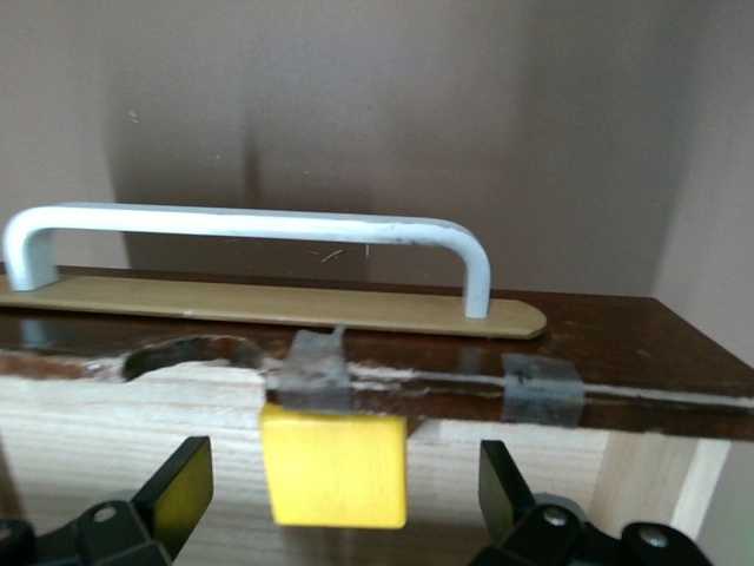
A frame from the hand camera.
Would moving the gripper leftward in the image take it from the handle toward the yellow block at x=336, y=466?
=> No.
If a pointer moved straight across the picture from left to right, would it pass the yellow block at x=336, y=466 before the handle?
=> No.
